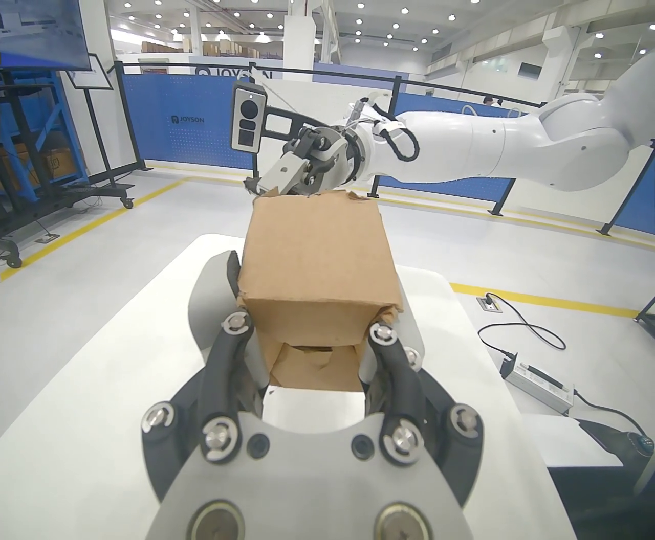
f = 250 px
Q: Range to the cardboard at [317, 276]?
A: around 10.1 cm
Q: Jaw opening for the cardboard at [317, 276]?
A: around 6.4 cm
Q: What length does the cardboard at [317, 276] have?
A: around 10.4 cm
